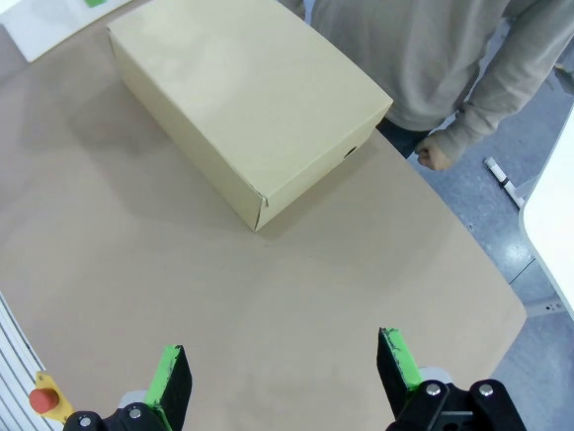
camera to pixel (285,420) distance pls
Tell me briefly. It's 39.4 centimetres away.
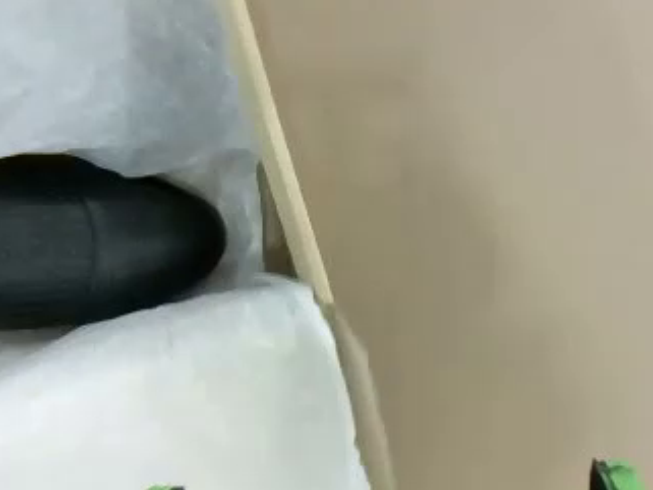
camera to pixel (196,94) distance pls
Tell me briefly. It's 31.9 centimetres away.
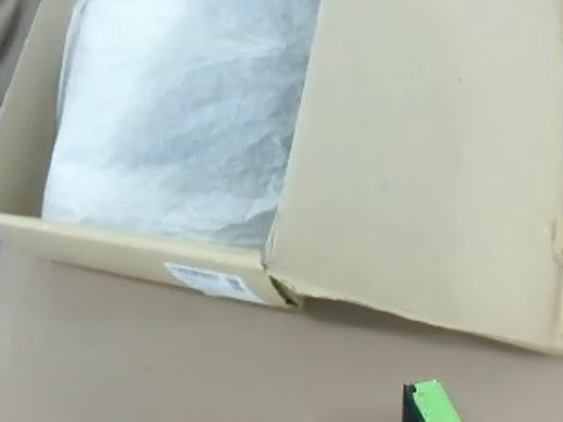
camera to pixel (112,24) distance pls
Tell me briefly. It's 42.5 centimetres away.
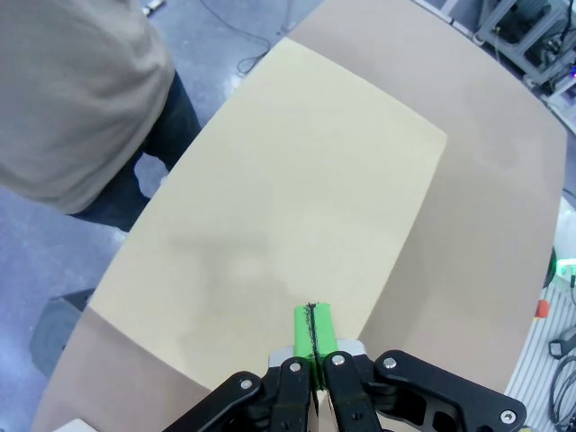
camera to pixel (252,405) distance pls
Tell me briefly. It's 8.7 centimetres away.
